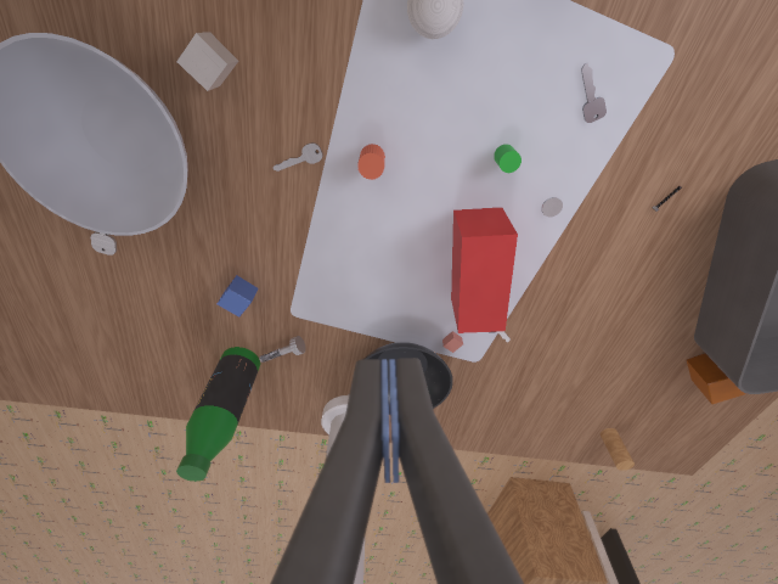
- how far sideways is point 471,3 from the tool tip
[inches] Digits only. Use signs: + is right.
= 2.9
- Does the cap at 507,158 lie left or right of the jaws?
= right
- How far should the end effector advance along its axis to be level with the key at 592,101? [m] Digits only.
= 0.287
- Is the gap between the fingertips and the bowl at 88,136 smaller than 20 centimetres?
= no
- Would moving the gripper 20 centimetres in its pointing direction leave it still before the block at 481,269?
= yes
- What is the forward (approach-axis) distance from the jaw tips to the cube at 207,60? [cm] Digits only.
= 27.0
